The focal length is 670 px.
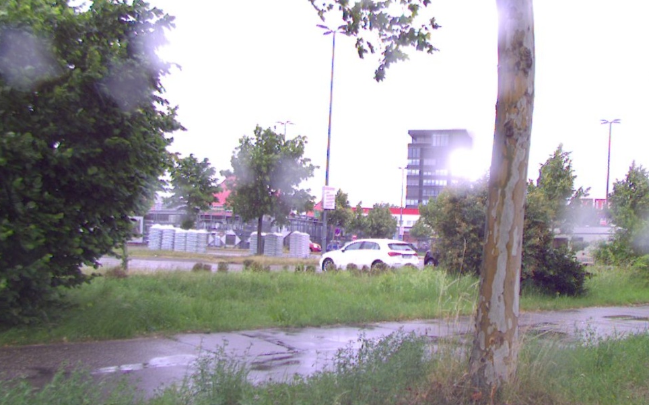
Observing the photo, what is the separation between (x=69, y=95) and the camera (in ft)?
28.0

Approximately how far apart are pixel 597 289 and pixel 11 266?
1588 centimetres

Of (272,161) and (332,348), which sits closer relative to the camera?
(332,348)

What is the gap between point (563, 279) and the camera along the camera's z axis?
1821cm

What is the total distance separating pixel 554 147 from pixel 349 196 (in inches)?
948

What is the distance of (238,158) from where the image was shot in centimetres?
3778

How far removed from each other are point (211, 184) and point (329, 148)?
24068mm

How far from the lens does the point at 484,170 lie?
60.7 feet

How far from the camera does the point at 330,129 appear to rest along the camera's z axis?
122ft

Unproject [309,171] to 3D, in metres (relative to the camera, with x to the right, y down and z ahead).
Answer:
(-0.79, -1.62, 36.98)

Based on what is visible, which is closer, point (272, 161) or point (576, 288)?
point (576, 288)

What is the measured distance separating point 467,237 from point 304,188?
2082cm

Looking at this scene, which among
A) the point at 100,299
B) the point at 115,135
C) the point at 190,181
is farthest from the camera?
the point at 190,181

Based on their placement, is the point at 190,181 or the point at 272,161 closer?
the point at 272,161

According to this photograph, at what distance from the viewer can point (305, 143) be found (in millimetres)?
37373

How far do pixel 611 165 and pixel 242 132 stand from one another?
34.8m

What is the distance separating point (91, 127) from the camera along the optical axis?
344 inches

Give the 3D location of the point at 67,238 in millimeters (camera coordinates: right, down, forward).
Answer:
(-3332, 463, 8854)

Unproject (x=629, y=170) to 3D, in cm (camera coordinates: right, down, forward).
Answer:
(1733, -174, 3734)

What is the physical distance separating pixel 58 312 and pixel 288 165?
91.9 ft

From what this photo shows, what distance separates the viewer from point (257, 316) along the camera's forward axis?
38.0 feet

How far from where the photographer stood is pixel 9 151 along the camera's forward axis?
853cm

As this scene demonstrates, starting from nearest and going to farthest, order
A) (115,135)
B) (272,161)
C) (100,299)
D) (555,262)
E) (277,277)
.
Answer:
(115,135)
(100,299)
(277,277)
(555,262)
(272,161)
